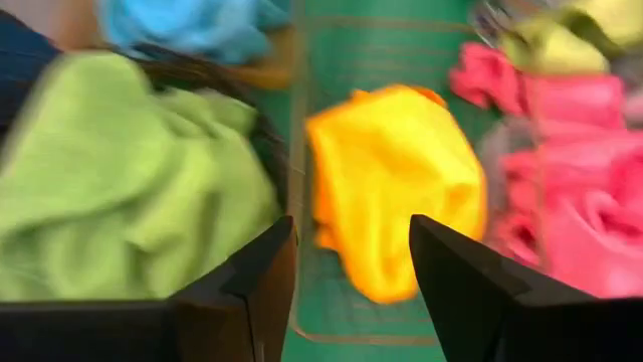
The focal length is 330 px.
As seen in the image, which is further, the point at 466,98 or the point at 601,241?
the point at 466,98

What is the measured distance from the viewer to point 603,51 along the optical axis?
0.37 meters

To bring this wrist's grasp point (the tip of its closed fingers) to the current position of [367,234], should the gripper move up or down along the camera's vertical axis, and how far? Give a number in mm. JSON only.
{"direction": "down", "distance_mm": 36}

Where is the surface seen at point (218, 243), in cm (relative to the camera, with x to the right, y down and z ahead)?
(-8.3, 5.2, 26.6)

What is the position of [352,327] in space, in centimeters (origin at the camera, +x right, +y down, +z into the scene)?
(3.8, 17.6, 38.9)

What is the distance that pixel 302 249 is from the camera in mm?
395

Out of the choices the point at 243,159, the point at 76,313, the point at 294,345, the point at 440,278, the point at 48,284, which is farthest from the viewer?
the point at 294,345

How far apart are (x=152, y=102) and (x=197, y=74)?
54mm

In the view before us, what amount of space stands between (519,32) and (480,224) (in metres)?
0.23

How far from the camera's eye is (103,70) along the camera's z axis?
24.7 cm

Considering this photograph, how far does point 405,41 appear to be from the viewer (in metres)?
0.43

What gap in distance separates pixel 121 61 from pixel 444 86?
1.187 feet

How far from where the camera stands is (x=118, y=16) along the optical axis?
0.34 m

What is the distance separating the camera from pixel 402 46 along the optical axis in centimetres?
42.7

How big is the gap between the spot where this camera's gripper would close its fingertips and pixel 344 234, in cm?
22.7

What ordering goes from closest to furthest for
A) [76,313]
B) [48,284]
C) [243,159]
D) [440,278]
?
1. [76,313]
2. [440,278]
3. [48,284]
4. [243,159]

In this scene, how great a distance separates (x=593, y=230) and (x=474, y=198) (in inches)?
4.96

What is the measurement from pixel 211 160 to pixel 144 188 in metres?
0.05

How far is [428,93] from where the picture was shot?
1.272 feet

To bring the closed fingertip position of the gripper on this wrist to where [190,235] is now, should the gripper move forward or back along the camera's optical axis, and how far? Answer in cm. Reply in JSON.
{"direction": "forward", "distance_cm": 13.2}

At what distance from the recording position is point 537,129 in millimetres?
377

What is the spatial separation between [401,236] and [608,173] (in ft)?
0.81

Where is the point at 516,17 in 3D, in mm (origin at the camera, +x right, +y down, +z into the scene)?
(225, -186, 369)

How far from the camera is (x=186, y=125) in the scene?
0.926ft

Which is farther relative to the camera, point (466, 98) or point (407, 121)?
point (466, 98)

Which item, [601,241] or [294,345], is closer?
[601,241]

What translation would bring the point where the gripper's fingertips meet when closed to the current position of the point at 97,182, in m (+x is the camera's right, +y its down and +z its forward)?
(-0.163, -0.017, 0.112)
